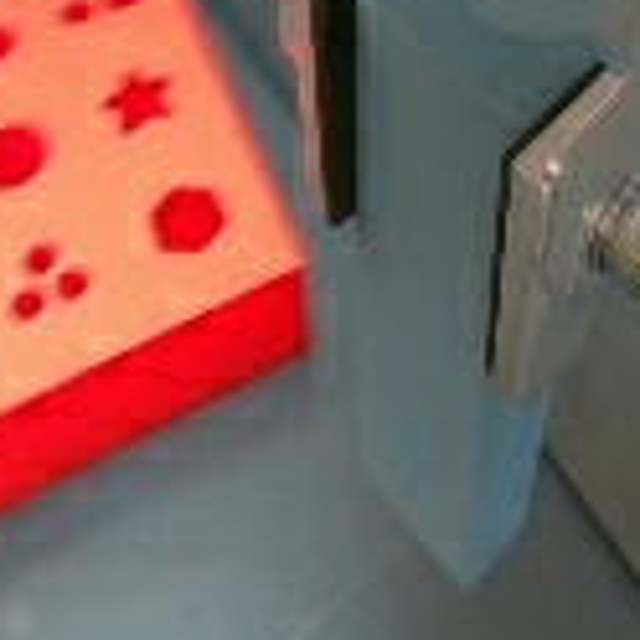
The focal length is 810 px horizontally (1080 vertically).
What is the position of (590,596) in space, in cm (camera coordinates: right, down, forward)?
(12.1, 9.3, 34.4)

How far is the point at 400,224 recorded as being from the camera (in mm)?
147

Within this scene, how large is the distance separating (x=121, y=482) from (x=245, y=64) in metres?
0.229

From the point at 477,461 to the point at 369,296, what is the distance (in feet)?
0.110

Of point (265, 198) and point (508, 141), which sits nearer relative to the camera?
point (508, 141)

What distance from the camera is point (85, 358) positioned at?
357mm

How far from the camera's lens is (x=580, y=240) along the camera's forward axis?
116 mm

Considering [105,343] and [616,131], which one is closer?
[616,131]

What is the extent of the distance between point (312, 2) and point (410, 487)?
8.9 centimetres

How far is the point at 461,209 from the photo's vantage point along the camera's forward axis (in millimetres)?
131

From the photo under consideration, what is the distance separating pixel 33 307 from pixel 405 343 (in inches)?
10.02

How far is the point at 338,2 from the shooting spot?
0.133m

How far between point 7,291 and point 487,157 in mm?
303

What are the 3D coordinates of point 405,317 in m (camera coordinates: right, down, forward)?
(0.017, 0.000, 0.157)

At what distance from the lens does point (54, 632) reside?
351 millimetres

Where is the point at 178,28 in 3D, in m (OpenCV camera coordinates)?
(-0.076, -0.118, 0.462)

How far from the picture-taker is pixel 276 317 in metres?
0.389

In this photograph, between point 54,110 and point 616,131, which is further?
point 54,110

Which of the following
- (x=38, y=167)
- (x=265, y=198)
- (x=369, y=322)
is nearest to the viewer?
(x=369, y=322)

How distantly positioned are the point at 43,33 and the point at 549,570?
34.0 centimetres

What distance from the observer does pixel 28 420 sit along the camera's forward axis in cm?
35.5

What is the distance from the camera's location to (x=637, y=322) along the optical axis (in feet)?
1.139

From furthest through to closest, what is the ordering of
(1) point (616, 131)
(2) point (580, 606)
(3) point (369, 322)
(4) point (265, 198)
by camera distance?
(4) point (265, 198), (2) point (580, 606), (3) point (369, 322), (1) point (616, 131)
